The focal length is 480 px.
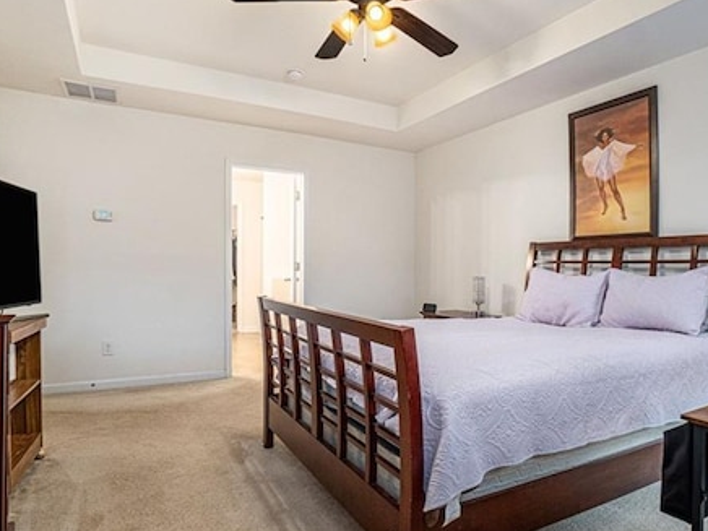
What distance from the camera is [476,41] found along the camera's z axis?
347 cm

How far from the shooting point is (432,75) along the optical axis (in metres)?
4.12

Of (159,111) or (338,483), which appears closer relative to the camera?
(338,483)

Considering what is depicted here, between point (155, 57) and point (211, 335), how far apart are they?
2.54m

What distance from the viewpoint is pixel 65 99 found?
4506 mm

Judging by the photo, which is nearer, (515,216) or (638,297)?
(638,297)

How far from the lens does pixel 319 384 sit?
228 cm

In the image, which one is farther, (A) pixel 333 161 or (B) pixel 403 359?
(A) pixel 333 161

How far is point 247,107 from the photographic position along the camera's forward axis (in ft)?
14.8

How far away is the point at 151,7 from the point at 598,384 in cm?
343

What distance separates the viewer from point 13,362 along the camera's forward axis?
2.91 metres

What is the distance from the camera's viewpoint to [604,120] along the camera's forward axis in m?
3.47

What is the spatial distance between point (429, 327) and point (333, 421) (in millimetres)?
1078

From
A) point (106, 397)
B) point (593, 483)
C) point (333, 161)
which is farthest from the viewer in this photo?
point (333, 161)

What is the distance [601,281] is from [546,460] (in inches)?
71.4

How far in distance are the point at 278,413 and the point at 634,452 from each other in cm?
192

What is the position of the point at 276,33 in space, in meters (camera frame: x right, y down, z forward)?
(-0.53, -1.65, 3.53)

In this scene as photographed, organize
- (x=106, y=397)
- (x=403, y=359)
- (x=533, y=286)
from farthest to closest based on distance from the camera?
(x=106, y=397) > (x=533, y=286) > (x=403, y=359)

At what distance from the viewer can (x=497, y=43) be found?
3470mm

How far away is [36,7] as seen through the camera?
116 inches

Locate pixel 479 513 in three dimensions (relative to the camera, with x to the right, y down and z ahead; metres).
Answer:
(0.44, 0.86, 1.61)

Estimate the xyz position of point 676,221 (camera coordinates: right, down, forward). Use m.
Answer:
(2.21, -0.30, 3.04)

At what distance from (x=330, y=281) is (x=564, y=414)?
12.9ft
